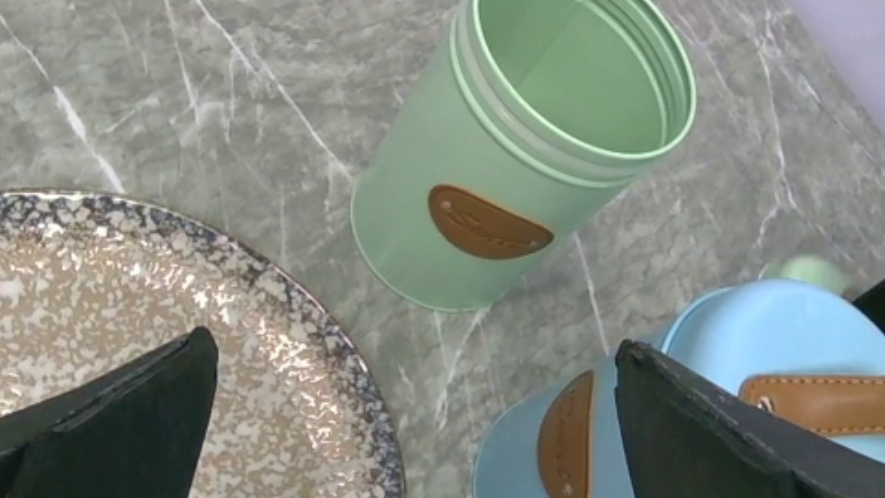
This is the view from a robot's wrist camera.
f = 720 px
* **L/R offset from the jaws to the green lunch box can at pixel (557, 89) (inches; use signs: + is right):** 2.4
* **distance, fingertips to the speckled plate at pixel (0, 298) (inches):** 9.1
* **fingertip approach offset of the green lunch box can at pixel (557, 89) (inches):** 8.8
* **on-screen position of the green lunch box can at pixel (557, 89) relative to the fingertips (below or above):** above
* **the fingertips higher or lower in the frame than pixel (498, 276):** lower
